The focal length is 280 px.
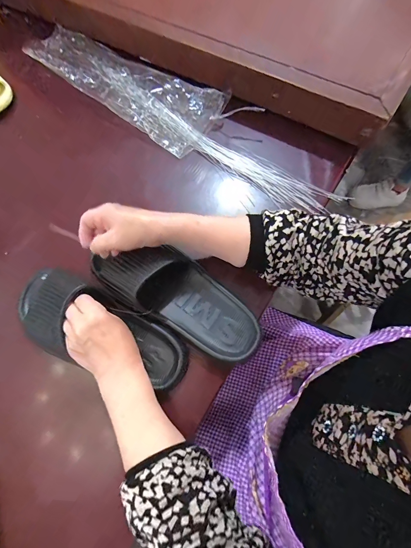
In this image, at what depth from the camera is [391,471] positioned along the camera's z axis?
7.09 inches

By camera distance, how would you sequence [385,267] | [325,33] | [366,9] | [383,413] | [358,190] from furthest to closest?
[358,190] → [325,33] → [366,9] → [385,267] → [383,413]

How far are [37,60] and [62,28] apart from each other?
0.408ft

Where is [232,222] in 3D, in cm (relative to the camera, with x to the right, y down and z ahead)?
(3.5, -6.7, 36.6)

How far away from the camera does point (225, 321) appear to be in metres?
0.391

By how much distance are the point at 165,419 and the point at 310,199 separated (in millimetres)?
396

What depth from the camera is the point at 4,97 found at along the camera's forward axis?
1.909 ft

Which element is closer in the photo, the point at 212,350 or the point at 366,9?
the point at 212,350

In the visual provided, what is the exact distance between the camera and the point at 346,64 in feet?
2.563

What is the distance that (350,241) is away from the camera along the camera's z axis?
0.301 metres

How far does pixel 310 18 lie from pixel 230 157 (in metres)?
0.515

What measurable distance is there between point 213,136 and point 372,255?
37.7cm

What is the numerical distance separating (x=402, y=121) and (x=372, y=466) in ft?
6.394

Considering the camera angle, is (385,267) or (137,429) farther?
(137,429)

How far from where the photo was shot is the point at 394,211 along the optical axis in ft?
4.295

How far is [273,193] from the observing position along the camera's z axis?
0.473 m

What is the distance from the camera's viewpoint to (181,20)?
63.2 centimetres

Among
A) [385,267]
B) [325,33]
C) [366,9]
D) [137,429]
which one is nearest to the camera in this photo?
[385,267]

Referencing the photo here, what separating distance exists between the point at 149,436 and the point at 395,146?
1865mm

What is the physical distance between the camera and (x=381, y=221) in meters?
1.351

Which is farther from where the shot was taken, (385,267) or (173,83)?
(173,83)

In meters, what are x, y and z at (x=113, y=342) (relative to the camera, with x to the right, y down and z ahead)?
(-0.110, 0.082, 0.334)

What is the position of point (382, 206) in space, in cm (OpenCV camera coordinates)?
(83.9, -32.0, 131.9)
